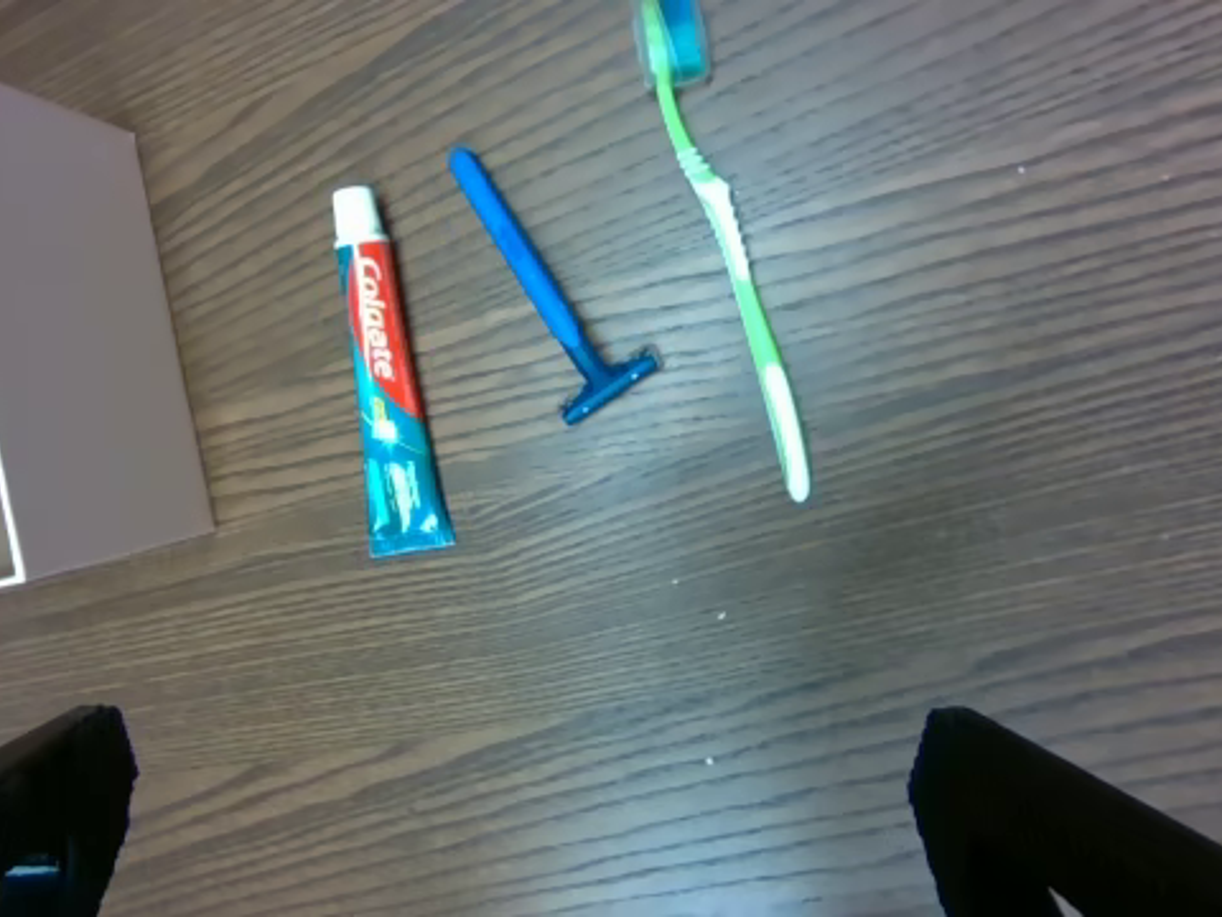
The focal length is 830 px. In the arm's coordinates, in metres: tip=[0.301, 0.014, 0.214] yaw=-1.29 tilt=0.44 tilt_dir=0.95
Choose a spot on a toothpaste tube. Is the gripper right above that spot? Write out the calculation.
Toothpaste tube: pixel (400, 472)
Spot straight below the gripper: (682, 500)
Offset right in the picture ≈ -0.109 m
Offset up in the picture ≈ 0.008 m
Picture right, in the arm's axes = (cos(yaw), sin(yaw)) = (cos(-1.29), sin(-1.29)) = (0.277, -0.961)
Picture up, in the arm's axes = (-sin(yaw), cos(yaw)) = (0.961, 0.277)
Move = offset right * picture right + offset up * picture up = -0.109 * (0.277, -0.961) + 0.008 * (0.961, 0.277) = (-0.023, 0.107) m
New position = tip + move = (0.301, 0.014) + (-0.023, 0.107) = (0.278, 0.121) m
Length of the move = sqrt((-0.023)^2 + 0.107^2) = 0.109 m
Lined up (within 0.02 m)? 0.109 >= 0.02, so no
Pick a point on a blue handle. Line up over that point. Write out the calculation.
Blue handle: pixel (474, 179)
Spot straight below the gripper: (682, 500)
Offset right in the picture ≈ -0.081 m
Offset up in the picture ≈ 0.121 m
Picture right, in the arm's axes = (cos(yaw), sin(yaw)) = (cos(-1.29), sin(-1.29)) = (0.277, -0.961)
Picture up, in the arm's axes = (-sin(yaw), cos(yaw)) = (0.961, 0.277)
Move = offset right * picture right + offset up * picture up = -0.081 * (0.277, -0.961) + 0.121 * (0.961, 0.277) = (0.094, 0.111) m
New position = tip + move = (0.301, 0.014) + (0.094, 0.111) = (0.395, 0.125) m
Length of the move = sqrt(0.094^2 + 0.111^2) = 0.145 m
Lined up before moving (within 0.02 m)? 0.145 >= 0.02, so no
